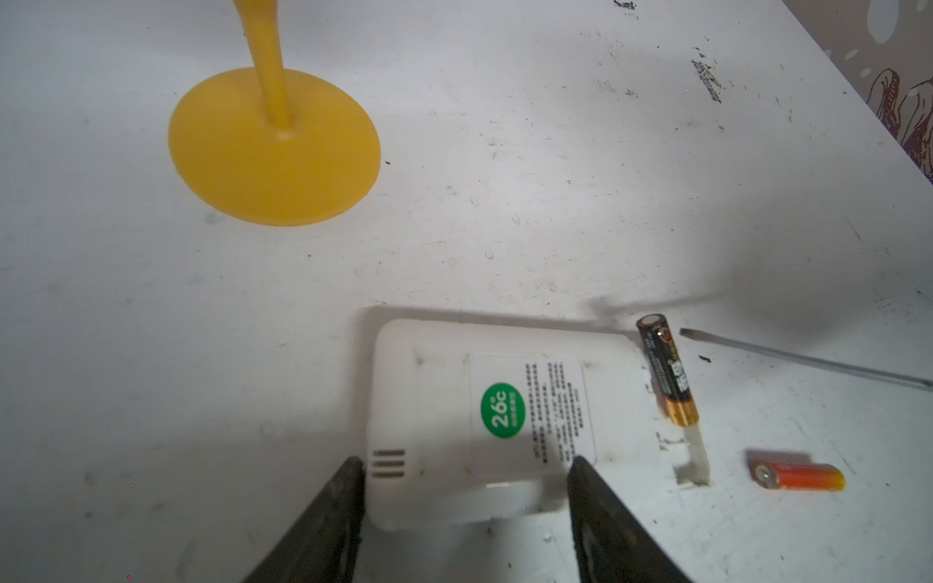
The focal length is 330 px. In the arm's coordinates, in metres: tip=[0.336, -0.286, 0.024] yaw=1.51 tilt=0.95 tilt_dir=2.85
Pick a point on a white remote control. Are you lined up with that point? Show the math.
White remote control: pixel (504, 428)
Spot straight below the gripper: (461, 473)
Gap right in the picture ≈ 0.011 m
Gap up in the picture ≈ 0.011 m
Picture right, in the arm's axes = (cos(yaw), sin(yaw)) = (cos(1.51), sin(1.51)) = (0.061, 0.998)
Picture up, in the arm's axes = (-sin(yaw), cos(yaw)) = (-0.998, 0.061)
Move = gap right · picture right + gap up · picture up = 0.011 · (0.061, 0.998) + 0.011 · (-0.998, 0.061) = (-0.010, 0.012) m
Goal = tip + move = (0.336, -0.286) + (-0.010, 0.012) = (0.326, -0.274) m
Length of the move = √((-0.010)² + 0.012²) = 0.016 m
Lined up (within 0.02 m)? 0.016 < 0.02, so yes
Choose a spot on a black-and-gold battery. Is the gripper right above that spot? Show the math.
Black-and-gold battery: pixel (666, 370)
Spot straight below the gripper: (461, 473)
Gap right in the picture ≈ 0.083 m
Gap up in the picture ≈ 0.032 m
Picture right, in the arm's axes = (cos(yaw), sin(yaw)) = (cos(1.51), sin(1.51)) = (0.061, 0.998)
Picture up, in the arm's axes = (-sin(yaw), cos(yaw)) = (-0.998, 0.061)
Move = gap right · picture right + gap up · picture up = 0.083 · (0.061, 0.998) + 0.032 · (-0.998, 0.061) = (-0.027, 0.085) m
Goal = tip + move = (0.336, -0.286) + (-0.027, 0.085) = (0.309, -0.201) m
Length of the move = √((-0.027)² + 0.085²) = 0.089 m
Lined up (within 0.02 m)? 0.089 ≥ 0.02, so no
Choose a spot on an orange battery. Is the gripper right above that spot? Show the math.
Orange battery: pixel (800, 477)
Spot straight below the gripper: (461, 473)
Gap right in the picture ≈ 0.149 m
Gap up in the picture ≈ -0.004 m
Picture right, in the arm's axes = (cos(yaw), sin(yaw)) = (cos(1.51), sin(1.51)) = (0.061, 0.998)
Picture up, in the arm's axes = (-sin(yaw), cos(yaw)) = (-0.998, 0.061)
Move = gap right · picture right + gap up · picture up = 0.149 · (0.061, 0.998) + (-0.004) · (-0.998, 0.061) = (0.013, 0.148) m
Goal = tip + move = (0.336, -0.286) + (0.013, 0.148) = (0.349, -0.138) m
Length of the move = √(0.013² + 0.148²) = 0.149 m
Lined up (within 0.02 m)? 0.149 ≥ 0.02, so no
